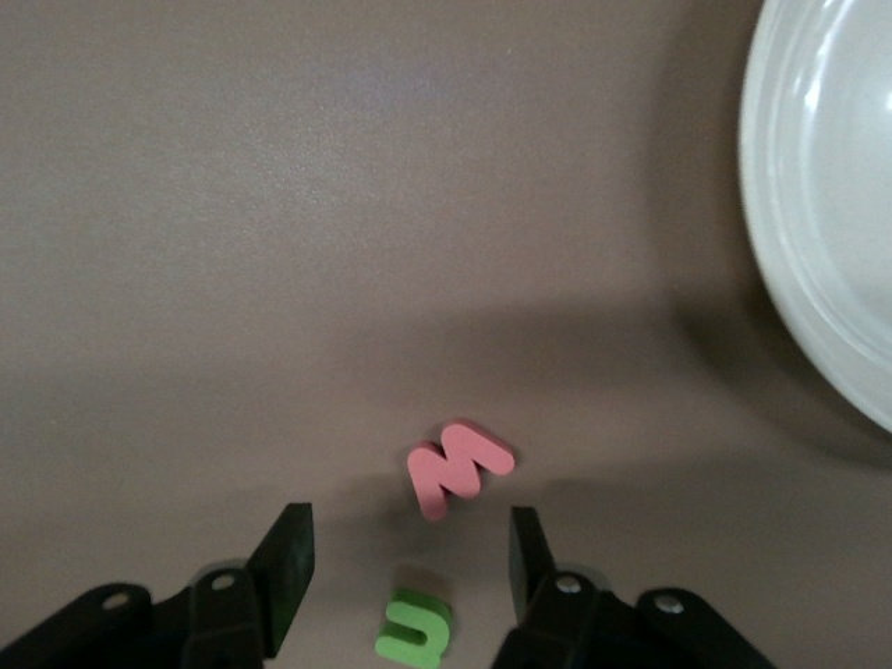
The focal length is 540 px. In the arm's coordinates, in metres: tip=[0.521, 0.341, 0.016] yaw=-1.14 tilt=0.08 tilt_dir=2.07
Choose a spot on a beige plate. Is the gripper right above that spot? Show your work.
Beige plate: pixel (836, 209)
Going straight down, the gripper lands at: (420, 508)
Error right in the image ≈ 0.125 m
Error up in the image ≈ 0.095 m
Image right, in the arm's axes = (cos(yaw), sin(yaw)) = (cos(-1.14), sin(-1.14)) = (0.418, -0.909)
Image up, in the arm's axes = (-sin(yaw), cos(yaw)) = (0.909, 0.418)
Move = error right × image right + error up × image up = 0.125 × (0.418, -0.909) + 0.095 × (0.909, 0.418) = (0.139, -0.074) m
Goal = tip + move = (0.521, 0.341) + (0.139, -0.074) = (0.660, 0.267) m
Length of the move = √(0.139² + (-0.074)²) = 0.157 m
Lined up (within 0.02 m)? 0.157 ≥ 0.02, so no
